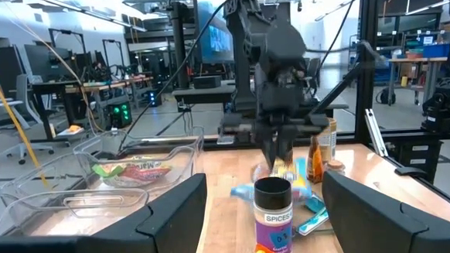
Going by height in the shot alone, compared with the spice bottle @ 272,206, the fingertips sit higher.
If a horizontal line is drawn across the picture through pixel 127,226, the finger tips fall above it.
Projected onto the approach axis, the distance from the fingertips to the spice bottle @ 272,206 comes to 148 mm.
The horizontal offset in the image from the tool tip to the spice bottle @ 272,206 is 28 mm right.
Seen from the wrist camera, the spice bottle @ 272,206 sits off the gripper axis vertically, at 119 mm down.
